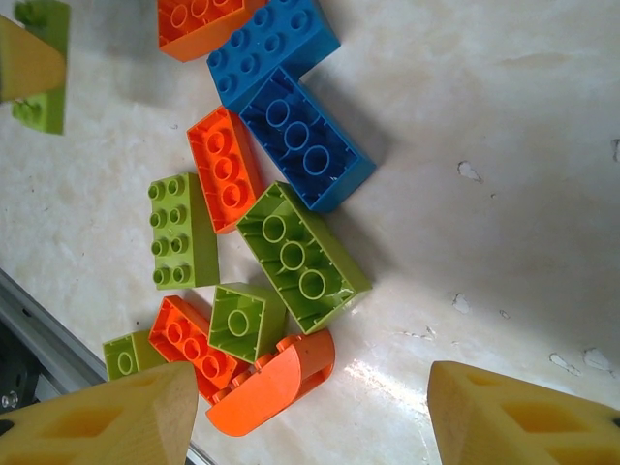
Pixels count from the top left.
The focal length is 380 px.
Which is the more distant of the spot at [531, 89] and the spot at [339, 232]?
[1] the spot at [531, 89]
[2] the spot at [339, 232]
2
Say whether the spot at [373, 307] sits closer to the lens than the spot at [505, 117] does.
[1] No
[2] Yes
1
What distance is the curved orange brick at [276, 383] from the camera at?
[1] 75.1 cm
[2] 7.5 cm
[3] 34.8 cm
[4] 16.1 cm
4
